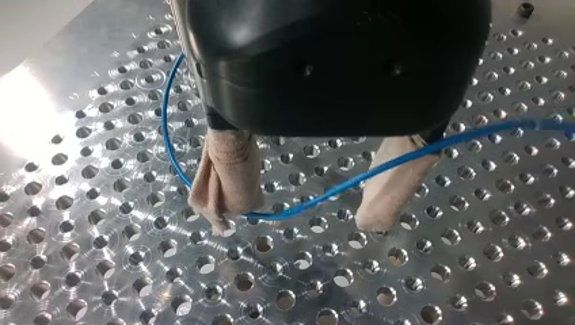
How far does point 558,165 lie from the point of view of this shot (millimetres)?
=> 223 mm
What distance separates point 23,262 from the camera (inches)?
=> 7 in
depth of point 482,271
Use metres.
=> 0.19 m
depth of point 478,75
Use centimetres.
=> 26 cm
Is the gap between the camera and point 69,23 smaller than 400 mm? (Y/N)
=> Y
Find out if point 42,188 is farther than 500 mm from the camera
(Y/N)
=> N
